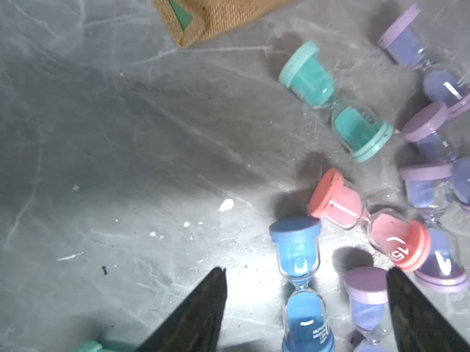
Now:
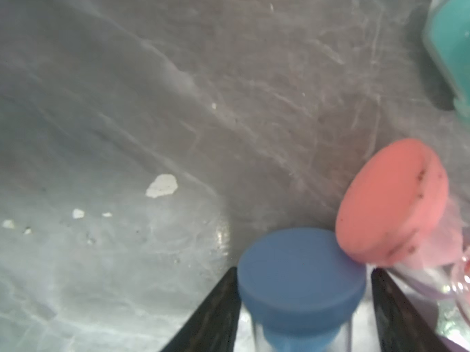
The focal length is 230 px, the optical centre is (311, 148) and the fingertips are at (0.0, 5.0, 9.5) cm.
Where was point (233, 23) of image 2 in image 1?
[256, 130]
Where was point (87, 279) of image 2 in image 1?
[189, 259]
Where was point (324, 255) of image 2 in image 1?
[304, 220]
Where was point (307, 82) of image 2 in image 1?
[289, 150]
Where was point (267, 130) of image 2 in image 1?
[273, 172]
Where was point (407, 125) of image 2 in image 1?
[335, 162]
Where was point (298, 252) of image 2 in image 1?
[293, 221]
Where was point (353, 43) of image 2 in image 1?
[306, 131]
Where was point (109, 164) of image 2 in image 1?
[202, 197]
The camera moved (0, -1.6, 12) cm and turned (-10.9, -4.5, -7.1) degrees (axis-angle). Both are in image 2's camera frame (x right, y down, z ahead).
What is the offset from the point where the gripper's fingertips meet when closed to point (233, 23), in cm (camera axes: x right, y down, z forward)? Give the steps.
Match in image 1: (256, 130)
Lens distortion: small, but non-square pixels can throw off triangulation
Estimated depth ≈ 8.8 cm
Right of the camera ≈ -3.0 cm
Down from the camera ≈ -4.5 cm
From the fingertips = (right, down, depth) − fingertips = (-3.0, -4.5, 8.8) − (0.0, 5.0, 9.5) = (-3.0, -9.5, -0.7) cm
Would the fingertips close on that exact spot? no
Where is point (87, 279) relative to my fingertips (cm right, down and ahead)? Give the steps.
Match in image 1: (189, 259)
Lens distortion: small
With the camera's turn undone = (189, 259) rotated by (10.9, 4.5, 7.1) degrees = (209, 193)
Disparity in x = 209 − 87 = 122 px
Pixels from centre = 209 − 311 = -102 px
Depth = (focal length × move right − pixels from centre × move ahead) / disparity = (230 × 0 − (-102) × 12) / 122 = (0 − (-1224)) / 122 = 1224 / 122 = 10.0 cm
Right of the camera ≈ -9.8 cm
Down from the camera ≈ 5.4 cm
From the fingertips = (right, down, depth) − fingertips = (-9.8, 5.4, 10.0) − (0.0, 5.0, 9.5) = (-9.8, 0.4, 0.5) cm
Would the fingertips close on that exact spot? no
